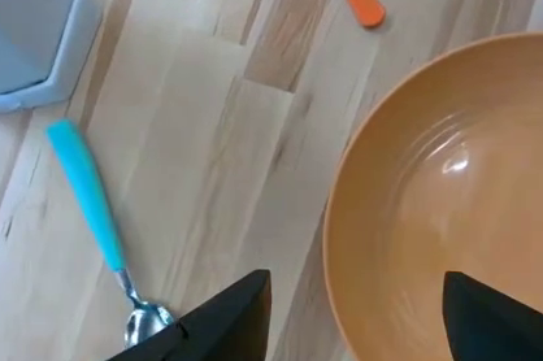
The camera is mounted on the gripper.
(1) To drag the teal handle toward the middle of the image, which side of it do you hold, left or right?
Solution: right
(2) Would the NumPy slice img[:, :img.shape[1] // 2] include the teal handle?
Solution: yes
